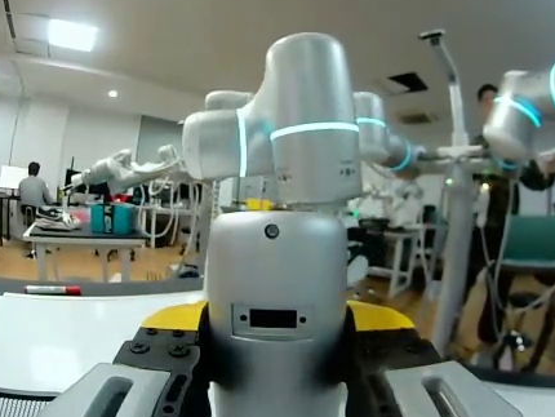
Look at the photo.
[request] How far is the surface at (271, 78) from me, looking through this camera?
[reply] The depth of the surface at (271, 78) is 27.3 centimeters.
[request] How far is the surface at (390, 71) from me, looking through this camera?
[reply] The depth of the surface at (390, 71) is 274.6 centimeters.
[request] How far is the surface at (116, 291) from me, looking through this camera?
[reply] The depth of the surface at (116, 291) is 54.3 centimeters.
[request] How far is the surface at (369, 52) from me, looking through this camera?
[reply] The depth of the surface at (369, 52) is 241.5 centimeters.
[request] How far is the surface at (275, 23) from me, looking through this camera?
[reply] The depth of the surface at (275, 23) is 213.9 centimeters.
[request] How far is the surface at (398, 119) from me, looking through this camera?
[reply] The depth of the surface at (398, 119) is 426.7 centimeters.
